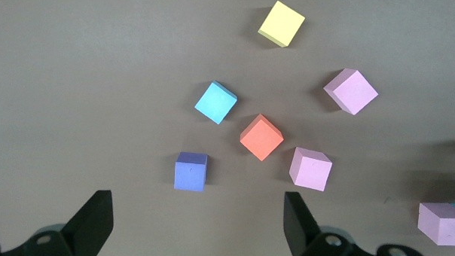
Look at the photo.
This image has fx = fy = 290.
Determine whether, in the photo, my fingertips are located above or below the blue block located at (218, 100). below
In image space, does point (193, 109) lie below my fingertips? no
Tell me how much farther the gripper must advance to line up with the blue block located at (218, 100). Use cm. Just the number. 40.6
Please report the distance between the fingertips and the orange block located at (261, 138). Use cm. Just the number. 41.9
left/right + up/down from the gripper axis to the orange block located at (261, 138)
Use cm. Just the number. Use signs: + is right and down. +9.8, +5.2
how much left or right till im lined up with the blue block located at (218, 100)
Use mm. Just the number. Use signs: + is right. +13
